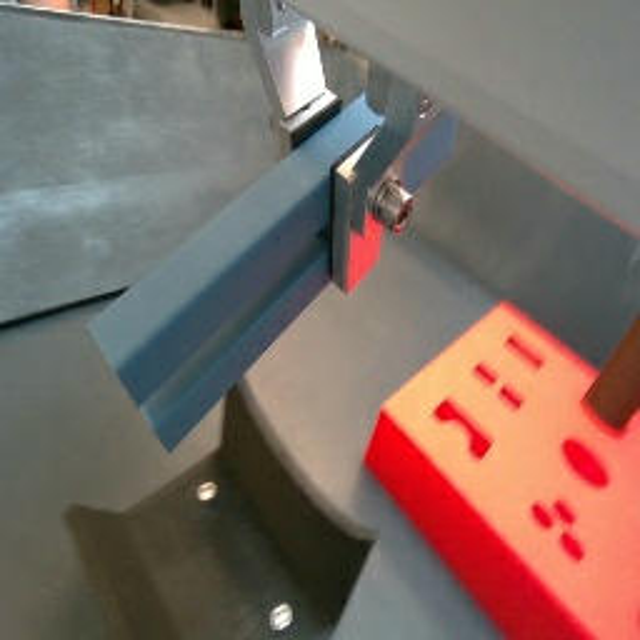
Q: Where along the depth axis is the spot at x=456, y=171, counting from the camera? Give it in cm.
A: 56.2 cm
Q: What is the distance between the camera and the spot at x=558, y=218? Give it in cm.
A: 48.7 cm
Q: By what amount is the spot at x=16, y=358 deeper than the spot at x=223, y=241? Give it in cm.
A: 19.5 cm
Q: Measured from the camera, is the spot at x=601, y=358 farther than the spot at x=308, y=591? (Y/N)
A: Y
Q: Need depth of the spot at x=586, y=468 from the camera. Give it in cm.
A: 31.4 cm
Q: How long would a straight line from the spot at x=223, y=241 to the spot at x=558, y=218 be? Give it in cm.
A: 51.4 cm
